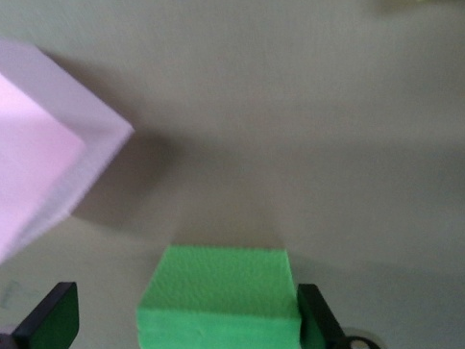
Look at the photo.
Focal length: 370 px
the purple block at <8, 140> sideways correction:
58 mm left
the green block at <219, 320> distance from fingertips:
34 mm
